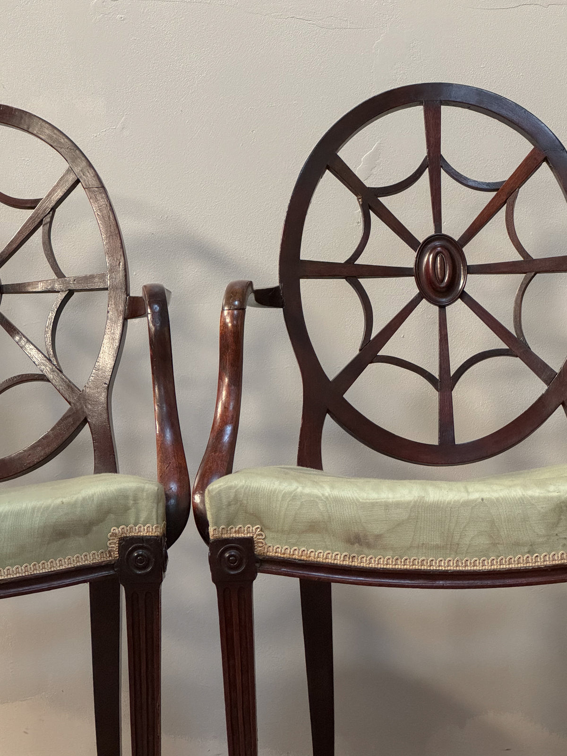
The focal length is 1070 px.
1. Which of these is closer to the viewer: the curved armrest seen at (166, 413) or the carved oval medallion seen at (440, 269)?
the curved armrest
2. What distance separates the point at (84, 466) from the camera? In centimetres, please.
around 156.1 cm
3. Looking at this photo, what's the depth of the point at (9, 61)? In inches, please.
around 62.5 in
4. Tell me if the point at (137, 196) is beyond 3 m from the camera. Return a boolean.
false
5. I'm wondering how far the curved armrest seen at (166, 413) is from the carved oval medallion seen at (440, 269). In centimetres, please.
around 44.6 cm
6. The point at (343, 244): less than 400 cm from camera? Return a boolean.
true
